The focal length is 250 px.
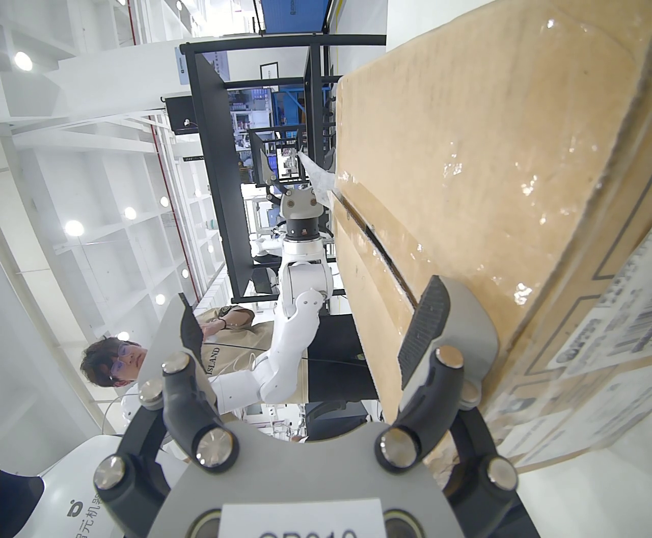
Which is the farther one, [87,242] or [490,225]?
[87,242]

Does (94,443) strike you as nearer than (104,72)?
Yes

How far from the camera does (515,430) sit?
11.2 cm

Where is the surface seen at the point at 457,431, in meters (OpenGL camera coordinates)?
(0.042, -0.049, -0.074)

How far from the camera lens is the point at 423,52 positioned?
0.306 ft

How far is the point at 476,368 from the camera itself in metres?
0.073

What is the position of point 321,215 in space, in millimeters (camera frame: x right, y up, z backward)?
(3, 96, -445)

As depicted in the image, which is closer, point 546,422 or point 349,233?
point 546,422

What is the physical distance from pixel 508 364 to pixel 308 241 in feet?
1.227

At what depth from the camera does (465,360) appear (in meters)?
0.072

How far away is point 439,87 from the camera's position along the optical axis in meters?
0.087

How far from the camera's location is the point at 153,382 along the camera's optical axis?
73 mm

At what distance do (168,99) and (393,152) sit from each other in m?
4.177

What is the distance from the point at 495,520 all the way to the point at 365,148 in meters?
0.193

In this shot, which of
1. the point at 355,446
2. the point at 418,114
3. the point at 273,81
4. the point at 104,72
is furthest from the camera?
the point at 104,72

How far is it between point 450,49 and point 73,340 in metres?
4.779

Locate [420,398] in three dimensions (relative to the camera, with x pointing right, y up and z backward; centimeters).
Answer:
(2.7, -3.4, -6.5)

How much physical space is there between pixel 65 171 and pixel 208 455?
5165 millimetres

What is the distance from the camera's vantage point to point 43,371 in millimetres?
3014

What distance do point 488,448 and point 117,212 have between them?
5512mm

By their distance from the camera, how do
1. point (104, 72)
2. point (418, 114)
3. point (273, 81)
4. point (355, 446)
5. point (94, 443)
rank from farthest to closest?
point (104, 72) → point (273, 81) → point (94, 443) → point (418, 114) → point (355, 446)

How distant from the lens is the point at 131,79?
3.015 metres

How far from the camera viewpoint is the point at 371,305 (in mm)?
208
